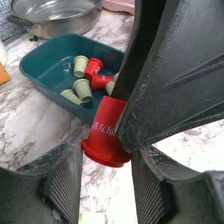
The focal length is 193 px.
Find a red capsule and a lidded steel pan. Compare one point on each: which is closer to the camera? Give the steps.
Red capsule: pixel (105, 136), depth ≈ 12.2 cm
Lidded steel pan: pixel (56, 8), depth ≈ 64.3 cm
Depths: 12.2 < 64.3
Closer to the camera: red capsule
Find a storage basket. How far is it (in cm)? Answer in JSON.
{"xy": [46, 86], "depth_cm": 34.9}
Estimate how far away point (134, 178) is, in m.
0.126
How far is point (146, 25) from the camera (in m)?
0.134
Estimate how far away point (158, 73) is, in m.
0.088
